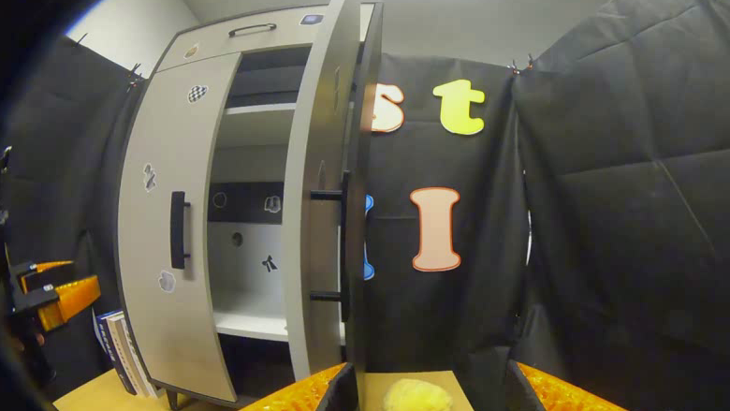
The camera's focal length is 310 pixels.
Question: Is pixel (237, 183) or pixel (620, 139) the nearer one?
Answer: Pixel (620, 139)

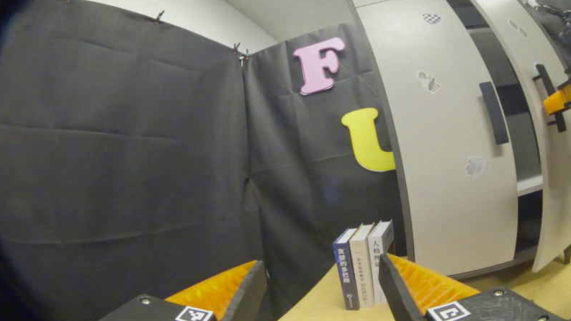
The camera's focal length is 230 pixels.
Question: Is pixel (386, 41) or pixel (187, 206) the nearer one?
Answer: Pixel (386, 41)

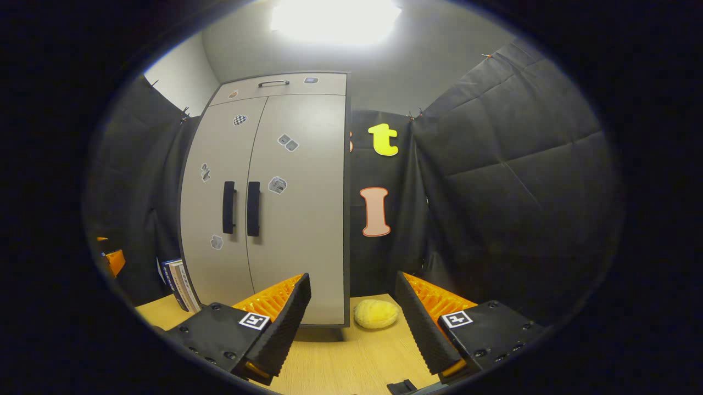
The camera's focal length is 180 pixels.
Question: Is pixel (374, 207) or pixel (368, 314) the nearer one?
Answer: Pixel (368, 314)

